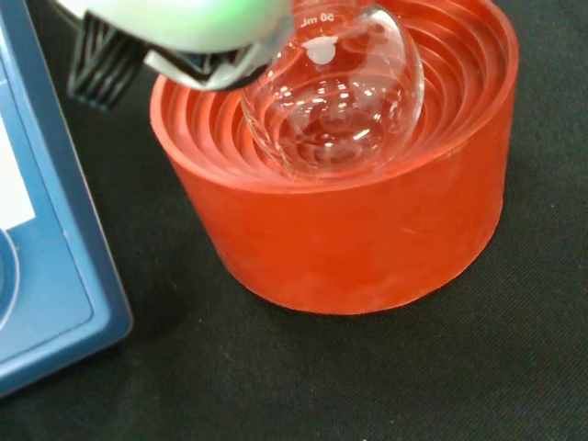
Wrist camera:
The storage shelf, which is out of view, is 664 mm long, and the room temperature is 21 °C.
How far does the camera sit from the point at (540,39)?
About 210 mm.
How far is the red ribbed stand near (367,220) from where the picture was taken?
About 125 mm.
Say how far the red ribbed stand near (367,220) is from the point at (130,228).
About 95 mm.
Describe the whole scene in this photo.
A clear glass flask with a rounded body rests in a red, ridged holder on a black surface. Part of a blue object is visible at the left edge. A pale gripper part with black pieces reaches in from the top and covers some of the flask.
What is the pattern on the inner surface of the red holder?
Concentric ridges
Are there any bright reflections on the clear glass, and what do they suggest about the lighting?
Yes, small bright reflections show on the glass, suggesting light coming from above.
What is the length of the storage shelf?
The storage shelf is 664 mm long.
